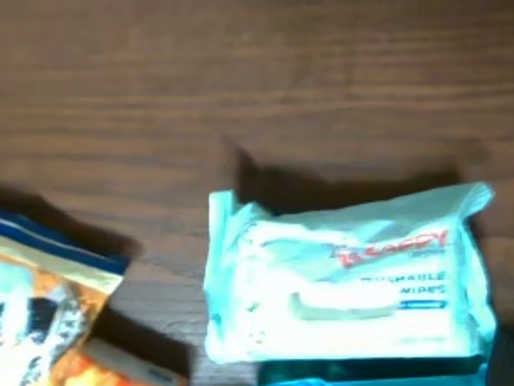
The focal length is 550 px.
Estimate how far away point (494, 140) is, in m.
0.236
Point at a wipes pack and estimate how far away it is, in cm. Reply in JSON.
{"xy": [344, 284], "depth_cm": 22.2}
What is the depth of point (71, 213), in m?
0.275
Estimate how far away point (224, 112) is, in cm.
25.7
